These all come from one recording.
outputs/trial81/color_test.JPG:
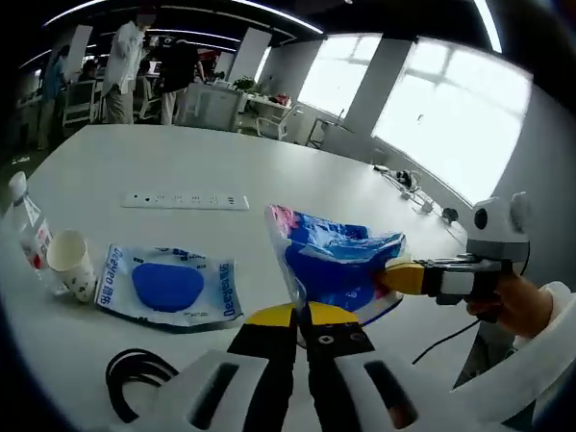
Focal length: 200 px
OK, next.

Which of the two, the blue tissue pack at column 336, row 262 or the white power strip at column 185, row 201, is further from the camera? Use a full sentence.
Of the pair the blue tissue pack at column 336, row 262 and the white power strip at column 185, row 201, the one farther out is the white power strip.
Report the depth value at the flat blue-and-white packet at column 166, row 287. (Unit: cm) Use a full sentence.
The flat blue-and-white packet at column 166, row 287 lies at roughly 23.1 centimetres from the camera.
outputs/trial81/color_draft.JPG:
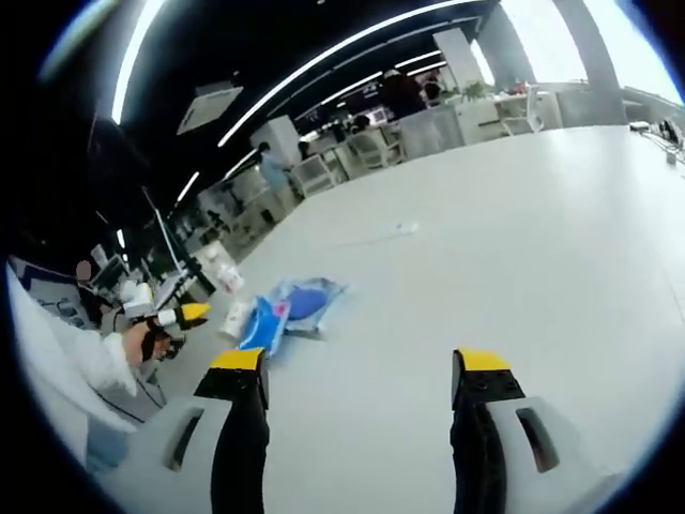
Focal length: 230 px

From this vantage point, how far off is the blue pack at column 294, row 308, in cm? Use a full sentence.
The blue pack at column 294, row 308 has a depth from the camera of 41.3 centimetres.
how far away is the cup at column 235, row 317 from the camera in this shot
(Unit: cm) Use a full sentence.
The distance from the camera to the cup at column 235, row 317 is 40.8 centimetres.
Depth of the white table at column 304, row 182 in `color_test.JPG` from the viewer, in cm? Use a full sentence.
In camera coordinates, the white table at column 304, row 182 in `color_test.JPG` has a depth of 68.8 centimetres.
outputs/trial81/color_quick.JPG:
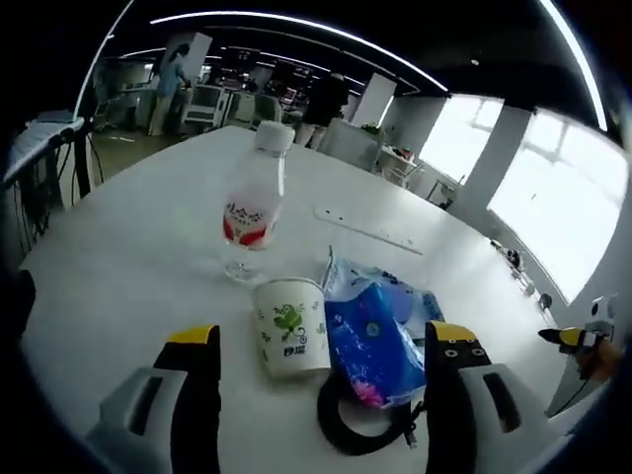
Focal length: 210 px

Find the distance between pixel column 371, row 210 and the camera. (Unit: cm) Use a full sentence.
The distance from the camera to pixel column 371, row 210 is 57.7 centimetres.
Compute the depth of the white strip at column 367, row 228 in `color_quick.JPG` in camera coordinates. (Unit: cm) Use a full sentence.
The white strip at column 367, row 228 in `color_quick.JPG` appears at a camera distance of 47.4 centimetres.
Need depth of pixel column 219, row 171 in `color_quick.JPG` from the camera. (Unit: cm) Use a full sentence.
The distance from the camera to pixel column 219, row 171 in `color_quick.JPG` is 42.8 centimetres.
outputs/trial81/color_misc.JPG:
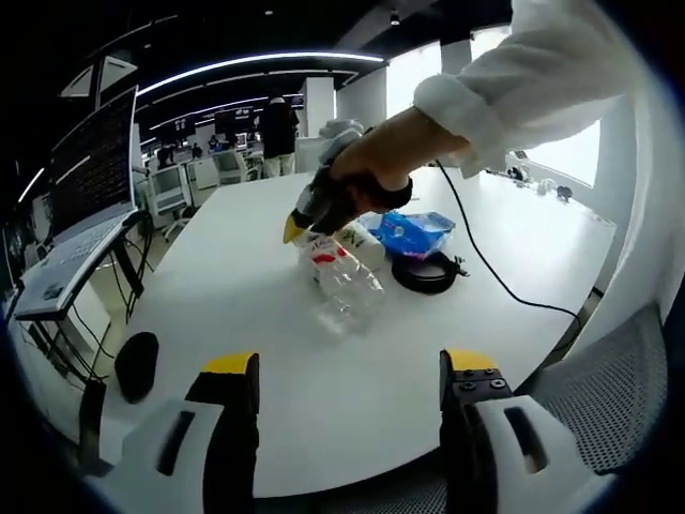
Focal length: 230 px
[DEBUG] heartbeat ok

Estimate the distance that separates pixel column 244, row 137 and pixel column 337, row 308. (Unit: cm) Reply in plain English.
Straight-line distance, pixel column 244, row 137 to pixel column 337, row 308: 354.2 centimetres.
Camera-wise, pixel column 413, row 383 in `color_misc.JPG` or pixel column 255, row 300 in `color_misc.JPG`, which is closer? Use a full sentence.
In the depth comparison of pixel column 413, row 383 in `color_misc.JPG` and pixel column 255, row 300 in `color_misc.JPG`, the closer one is pixel column 413, row 383 in `color_misc.JPG`.
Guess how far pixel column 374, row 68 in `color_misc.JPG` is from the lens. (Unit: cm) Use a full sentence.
The camera depth at pixel column 374, row 68 in `color_misc.JPG` is 393.2 centimetres.
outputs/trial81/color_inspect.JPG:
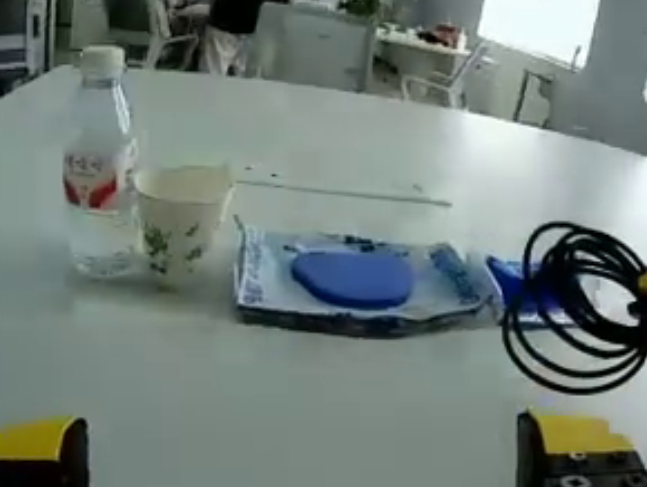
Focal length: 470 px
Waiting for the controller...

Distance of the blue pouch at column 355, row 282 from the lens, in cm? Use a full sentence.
From the look of it, the blue pouch at column 355, row 282 is 39.2 centimetres from the camera.
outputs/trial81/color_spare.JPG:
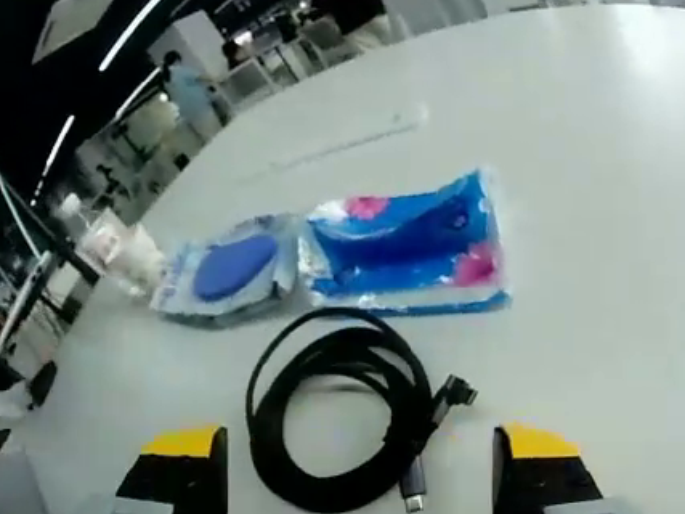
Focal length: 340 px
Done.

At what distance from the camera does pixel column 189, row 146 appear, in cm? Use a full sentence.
Pixel column 189, row 146 lies at roughly 416.5 centimetres from the camera.
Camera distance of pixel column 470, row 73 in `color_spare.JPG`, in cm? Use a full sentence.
Pixel column 470, row 73 in `color_spare.JPG` sits 41.4 centimetres from the camera.
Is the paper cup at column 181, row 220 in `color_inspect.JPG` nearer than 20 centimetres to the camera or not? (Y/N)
N
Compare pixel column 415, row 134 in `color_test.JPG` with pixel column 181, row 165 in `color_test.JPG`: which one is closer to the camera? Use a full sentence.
Pixel column 415, row 134 in `color_test.JPG` and pixel column 181, row 165 in `color_test.JPG` differ in depth, and the closer of them is pixel column 181, row 165 in `color_test.JPG`.
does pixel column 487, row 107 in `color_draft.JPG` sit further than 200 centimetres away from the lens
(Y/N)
Y
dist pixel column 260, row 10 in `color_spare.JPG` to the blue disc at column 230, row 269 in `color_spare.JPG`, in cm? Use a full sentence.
As the crow flies, pixel column 260, row 10 in `color_spare.JPG` to the blue disc at column 230, row 269 in `color_spare.JPG` is 359.9 centimetres.
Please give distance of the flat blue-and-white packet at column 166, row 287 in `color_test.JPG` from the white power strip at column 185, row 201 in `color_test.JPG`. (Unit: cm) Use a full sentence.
The actual distance between the flat blue-and-white packet at column 166, row 287 in `color_test.JPG` and the white power strip at column 185, row 201 in `color_test.JPG` is close to 22.2 centimetres.
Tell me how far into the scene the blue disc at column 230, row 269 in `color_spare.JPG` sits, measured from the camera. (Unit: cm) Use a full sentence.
The blue disc at column 230, row 269 in `color_spare.JPG` sits 31.6 centimetres from the camera.
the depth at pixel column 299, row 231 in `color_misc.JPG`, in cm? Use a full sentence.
The range from the camera to pixel column 299, row 231 in `color_misc.JPG` is 30.8 centimetres.
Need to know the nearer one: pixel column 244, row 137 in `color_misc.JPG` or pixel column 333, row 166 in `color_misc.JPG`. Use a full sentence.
Checking pixel column 244, row 137 in `color_misc.JPG` against pixel column 333, row 166 in `color_misc.JPG`, the one with less depth is pixel column 333, row 166 in `color_misc.JPG`.
